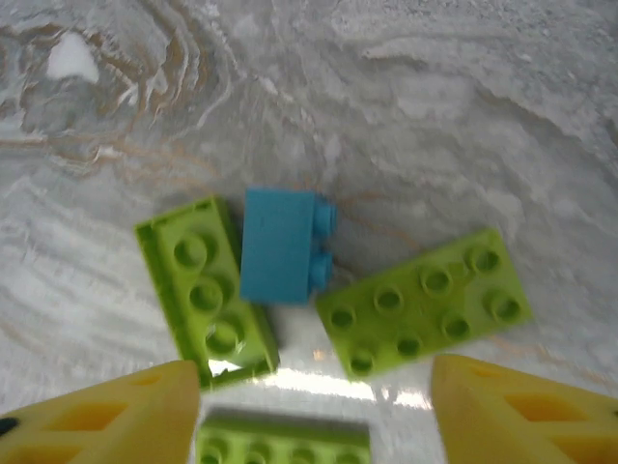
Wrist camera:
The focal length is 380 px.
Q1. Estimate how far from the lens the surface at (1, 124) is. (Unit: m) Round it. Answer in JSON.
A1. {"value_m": 0.15}

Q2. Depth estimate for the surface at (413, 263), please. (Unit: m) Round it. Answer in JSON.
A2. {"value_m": 0.12}

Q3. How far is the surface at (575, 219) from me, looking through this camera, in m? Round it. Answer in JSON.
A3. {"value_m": 0.12}

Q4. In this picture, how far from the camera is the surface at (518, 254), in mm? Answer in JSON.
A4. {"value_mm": 126}

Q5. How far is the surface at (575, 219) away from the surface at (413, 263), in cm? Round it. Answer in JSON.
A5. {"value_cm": 6}

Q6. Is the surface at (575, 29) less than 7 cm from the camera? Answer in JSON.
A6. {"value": false}

